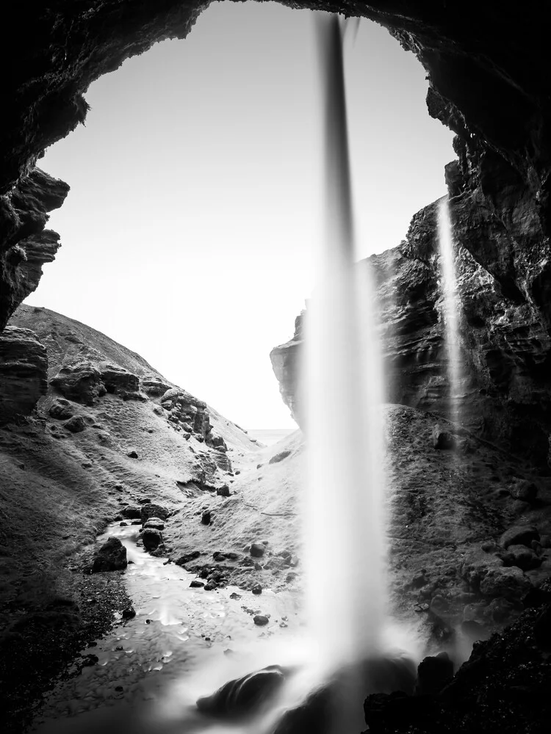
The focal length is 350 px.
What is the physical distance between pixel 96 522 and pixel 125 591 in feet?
31.9

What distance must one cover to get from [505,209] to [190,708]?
15958 mm

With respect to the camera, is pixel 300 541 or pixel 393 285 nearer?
pixel 300 541

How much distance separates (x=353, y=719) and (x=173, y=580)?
367 inches

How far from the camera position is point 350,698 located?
7.56 metres

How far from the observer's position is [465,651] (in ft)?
27.9

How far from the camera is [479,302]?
56.3 feet

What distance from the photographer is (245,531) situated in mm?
16750

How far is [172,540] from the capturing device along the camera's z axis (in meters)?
18.5

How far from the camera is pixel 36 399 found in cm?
3020

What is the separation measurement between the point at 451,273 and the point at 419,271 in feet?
10.9

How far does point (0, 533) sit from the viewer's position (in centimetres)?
1642

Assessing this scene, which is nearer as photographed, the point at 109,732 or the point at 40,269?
the point at 109,732

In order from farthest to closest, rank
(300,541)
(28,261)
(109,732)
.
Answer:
(28,261) → (300,541) → (109,732)

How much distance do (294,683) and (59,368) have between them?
142 feet

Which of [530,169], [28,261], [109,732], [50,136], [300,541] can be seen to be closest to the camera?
[109,732]

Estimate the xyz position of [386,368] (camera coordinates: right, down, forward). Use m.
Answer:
(7.10, 0.07, 22.70)

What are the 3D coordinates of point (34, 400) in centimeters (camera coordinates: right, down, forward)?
(-2047, 284, 2998)

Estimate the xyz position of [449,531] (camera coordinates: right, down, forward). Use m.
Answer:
(6.32, 5.97, 12.86)

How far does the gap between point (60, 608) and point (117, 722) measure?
564 centimetres

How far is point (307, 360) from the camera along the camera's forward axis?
25.5 metres

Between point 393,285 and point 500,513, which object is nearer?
point 500,513

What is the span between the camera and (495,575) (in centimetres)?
984
